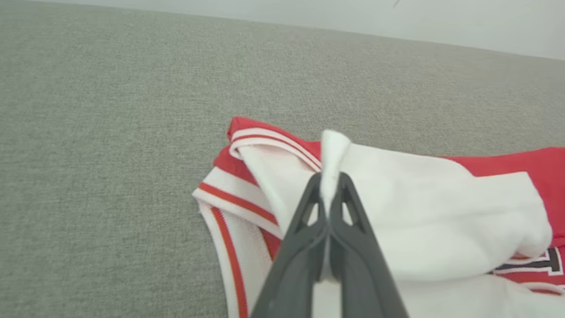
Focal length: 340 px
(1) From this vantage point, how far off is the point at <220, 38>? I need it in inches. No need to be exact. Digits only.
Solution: 12
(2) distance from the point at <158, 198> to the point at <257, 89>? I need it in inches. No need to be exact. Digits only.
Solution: 4
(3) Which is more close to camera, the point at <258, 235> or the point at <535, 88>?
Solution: point at <258, 235>
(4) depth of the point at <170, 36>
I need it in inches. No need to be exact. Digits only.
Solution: 11
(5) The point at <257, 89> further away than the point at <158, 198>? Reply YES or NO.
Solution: YES
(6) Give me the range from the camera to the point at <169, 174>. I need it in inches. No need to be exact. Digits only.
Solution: 7
